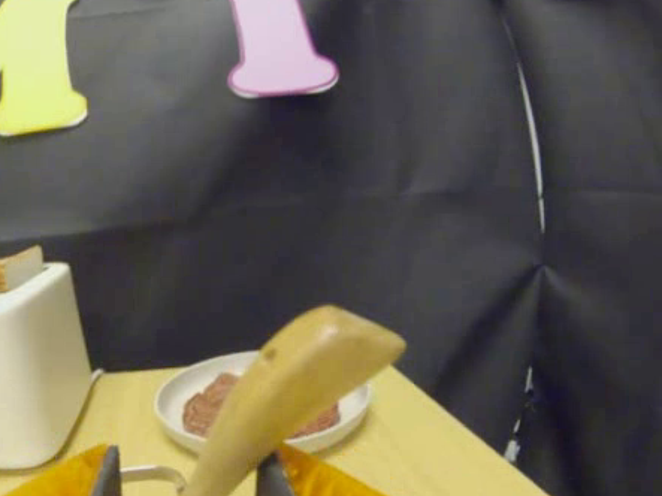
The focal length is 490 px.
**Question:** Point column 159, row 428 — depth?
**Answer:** 39.8 centimeters

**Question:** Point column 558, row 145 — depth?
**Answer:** 74.8 centimeters

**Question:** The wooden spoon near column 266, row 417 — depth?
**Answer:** 12.4 centimeters

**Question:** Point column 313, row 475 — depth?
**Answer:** 12.4 centimeters

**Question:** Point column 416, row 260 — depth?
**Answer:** 75.8 centimeters

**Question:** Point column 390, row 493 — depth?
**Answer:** 30.6 centimeters

